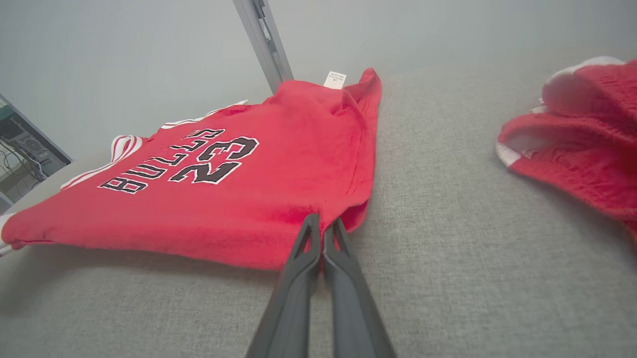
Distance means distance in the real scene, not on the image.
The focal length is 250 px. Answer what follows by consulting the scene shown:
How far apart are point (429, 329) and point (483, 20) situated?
0.643 meters

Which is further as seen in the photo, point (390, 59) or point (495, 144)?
point (390, 59)

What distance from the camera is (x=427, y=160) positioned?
190 millimetres

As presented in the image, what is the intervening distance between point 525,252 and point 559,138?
0.264ft

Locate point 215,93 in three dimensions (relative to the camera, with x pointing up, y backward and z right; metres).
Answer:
(0.305, -0.706, -0.297)

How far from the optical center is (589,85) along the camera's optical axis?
134mm

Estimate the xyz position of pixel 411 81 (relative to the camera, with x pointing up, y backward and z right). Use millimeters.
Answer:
(149, -310, 119)

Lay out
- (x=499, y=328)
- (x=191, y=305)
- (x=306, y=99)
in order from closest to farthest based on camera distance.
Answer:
(x=499, y=328) → (x=191, y=305) → (x=306, y=99)

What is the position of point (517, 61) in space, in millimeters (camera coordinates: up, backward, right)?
(163, -280, 236)

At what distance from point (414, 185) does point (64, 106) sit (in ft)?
3.900

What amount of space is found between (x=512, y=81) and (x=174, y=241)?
0.342 meters

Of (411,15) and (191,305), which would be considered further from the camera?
(411,15)

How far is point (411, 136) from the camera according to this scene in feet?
0.709

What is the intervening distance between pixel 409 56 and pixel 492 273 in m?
0.593

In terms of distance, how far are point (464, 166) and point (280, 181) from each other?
140 mm

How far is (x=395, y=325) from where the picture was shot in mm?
122

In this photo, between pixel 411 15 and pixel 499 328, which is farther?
pixel 411 15

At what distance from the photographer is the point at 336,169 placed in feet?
0.651

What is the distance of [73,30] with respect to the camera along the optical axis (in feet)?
2.050

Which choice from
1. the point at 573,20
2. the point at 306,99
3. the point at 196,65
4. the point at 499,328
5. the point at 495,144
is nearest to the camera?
the point at 499,328

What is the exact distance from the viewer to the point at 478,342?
0.109m

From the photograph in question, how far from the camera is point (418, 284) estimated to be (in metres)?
0.131

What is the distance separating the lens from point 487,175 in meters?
0.165
